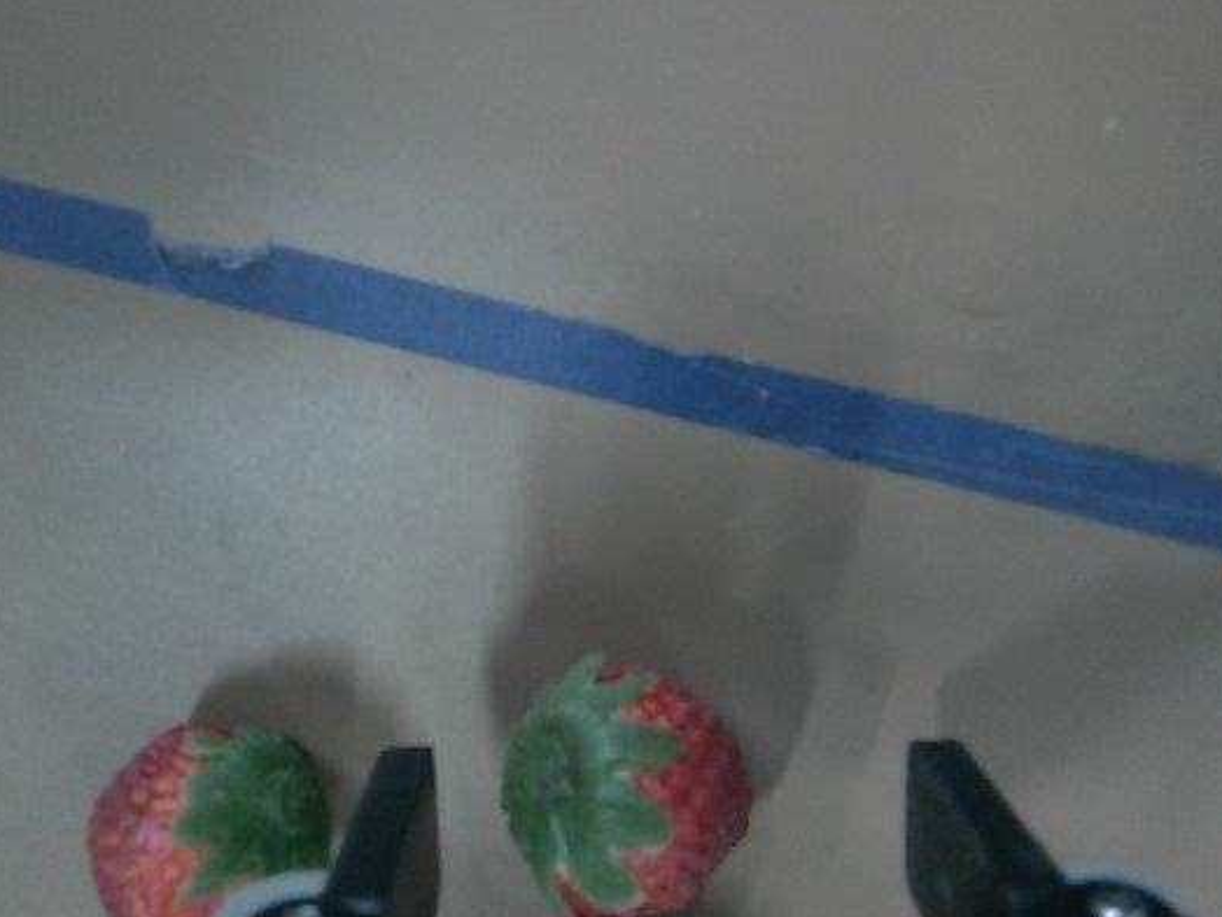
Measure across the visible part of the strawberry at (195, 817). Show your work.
Actual size ≈ 2.4 cm
Edges: (148, 745), (240, 886)
Size in pixels = sqrt((240 - 148)^2 + (886 - 745)^2) = 168 px
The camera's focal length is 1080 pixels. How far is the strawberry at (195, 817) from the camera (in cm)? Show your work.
Depth = focal length * actual size / size in pixels = 1080 * 2.4 / 168 = 15.4 cm
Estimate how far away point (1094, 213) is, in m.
0.129
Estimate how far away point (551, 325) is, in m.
0.141
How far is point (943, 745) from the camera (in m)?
0.149
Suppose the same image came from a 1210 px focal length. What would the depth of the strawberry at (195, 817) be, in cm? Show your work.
Depth = focal length * actual size / size in pixels = 1210 * 2.4 / 168 = 17.3 cm
